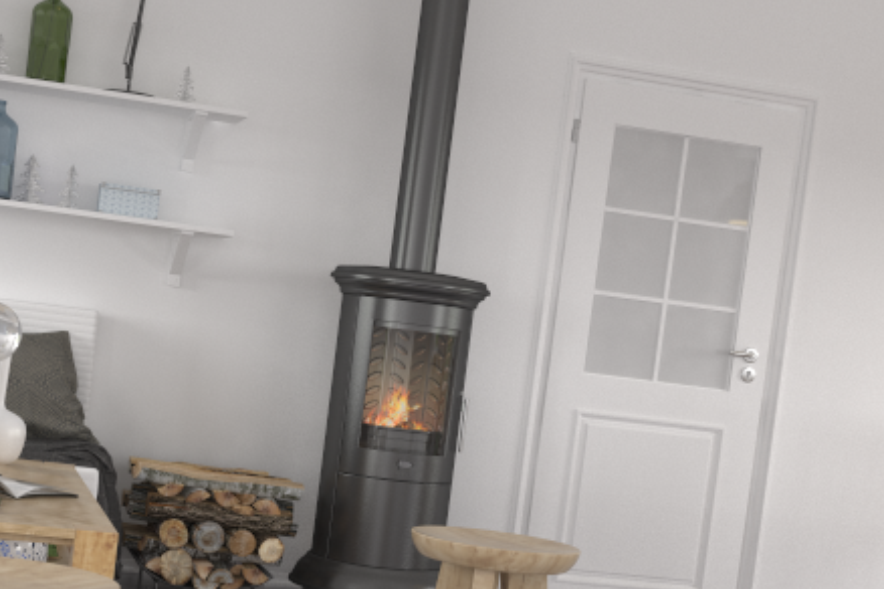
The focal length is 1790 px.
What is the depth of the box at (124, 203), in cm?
621.6
